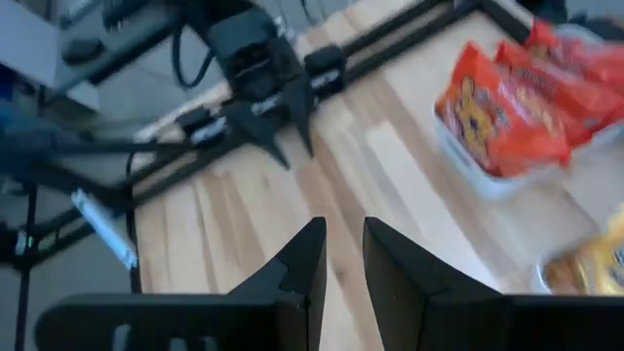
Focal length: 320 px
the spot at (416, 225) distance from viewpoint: 43cm.
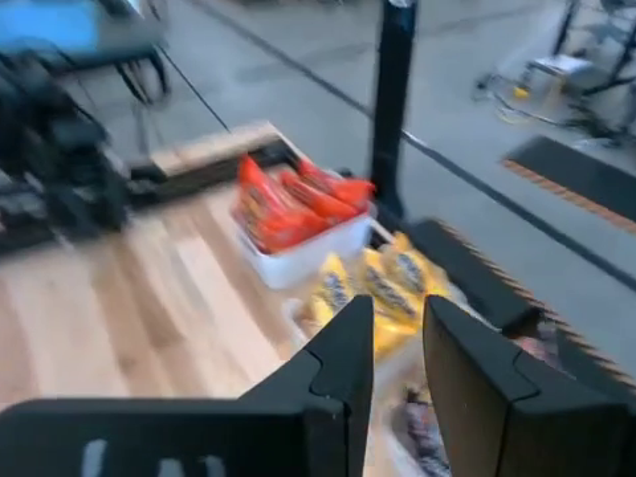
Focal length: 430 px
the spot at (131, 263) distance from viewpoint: 70cm.
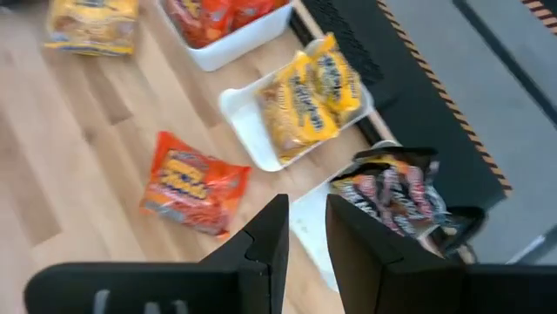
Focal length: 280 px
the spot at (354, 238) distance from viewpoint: 8cm.
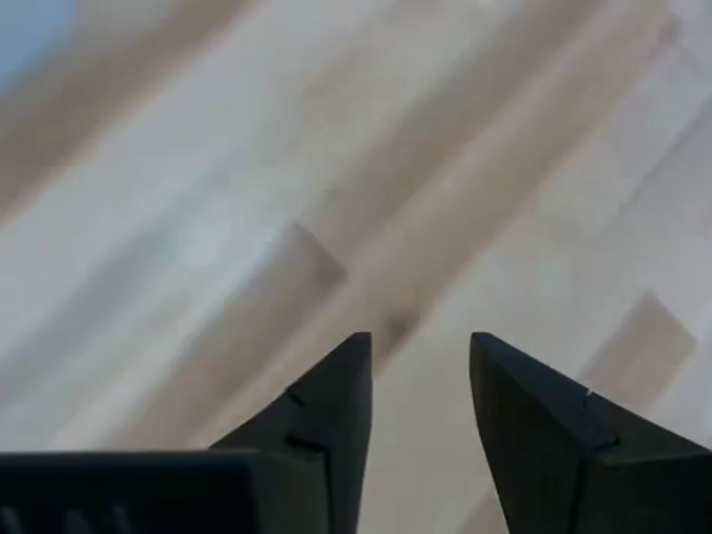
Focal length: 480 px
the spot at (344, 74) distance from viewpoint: 25cm.
